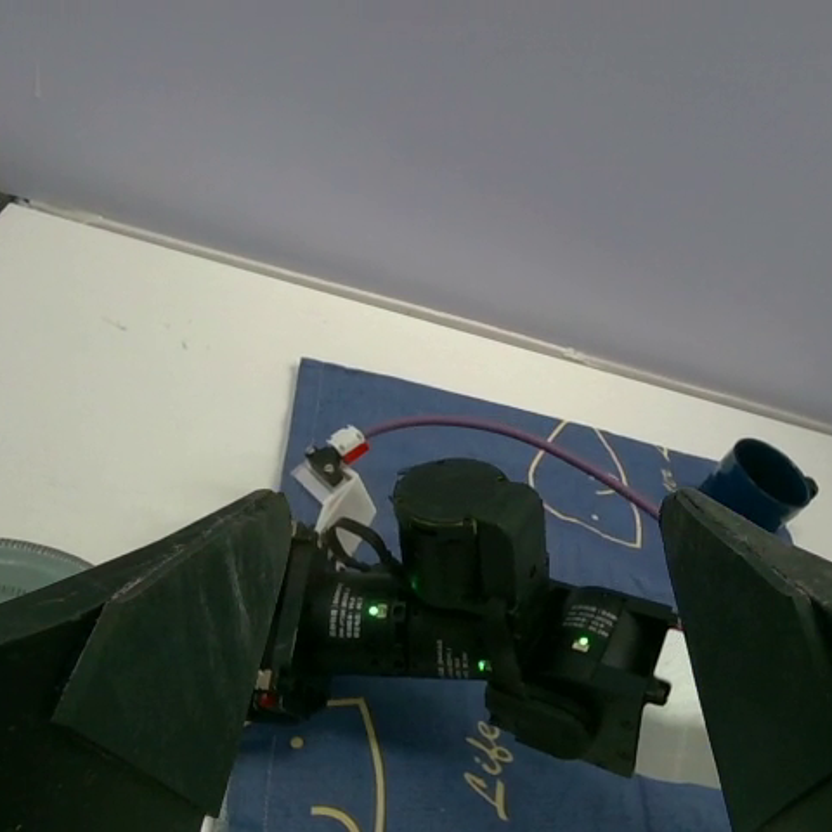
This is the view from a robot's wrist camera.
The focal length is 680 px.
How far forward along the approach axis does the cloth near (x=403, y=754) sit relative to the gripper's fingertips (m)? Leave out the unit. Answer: 0.02
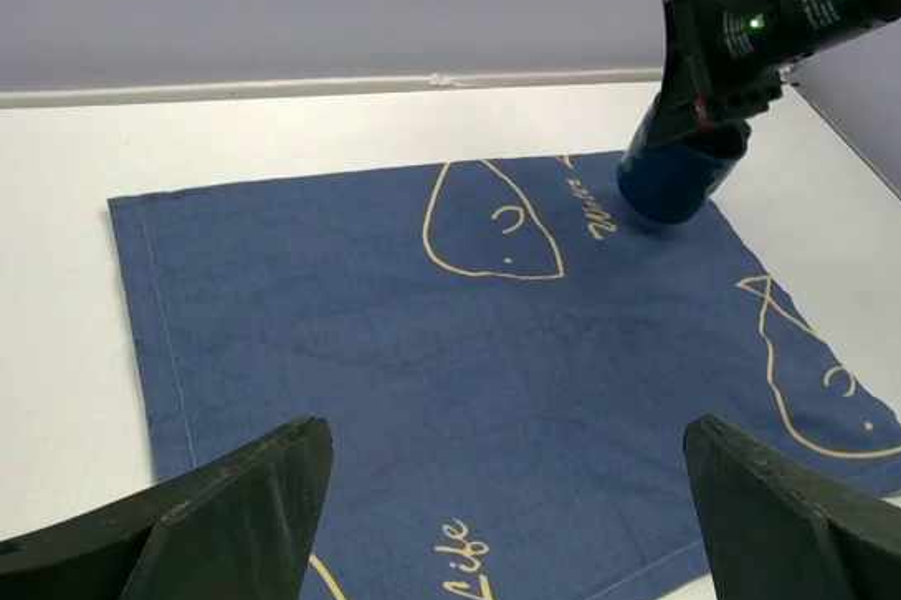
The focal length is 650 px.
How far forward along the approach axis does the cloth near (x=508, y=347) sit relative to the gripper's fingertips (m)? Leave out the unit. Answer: 0.23
